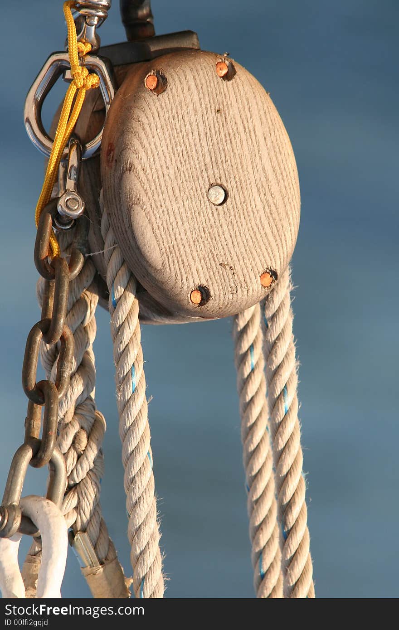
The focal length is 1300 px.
How far from the camera would you say the wooden pulley block is? Round it.
Roughly 81 cm.
What's the z-distance of the metal bracket at top from the camera? Round it.
Roughly 84 cm.
What's the distance to pixel (8, 513) from the camera position? Round it.
Roughly 73 cm.
depth of pixel (187, 55)
Round it.
Roughly 83 cm.
What distance separates the metal bracket at top at (148, 47) from the wooden pulley block at (199, 183)? Round it.
Roughly 10 cm.
Estimate how far pixel (8, 513) lies from pixel (223, 79) in the physical scene. Round it.
Roughly 30 cm.
how far apart pixel (187, 55) and pixel (36, 516)
Round it.
Roughly 30 cm.
What's the z-distance of pixel (36, 516) from the camera? Round it.
Roughly 74 cm.
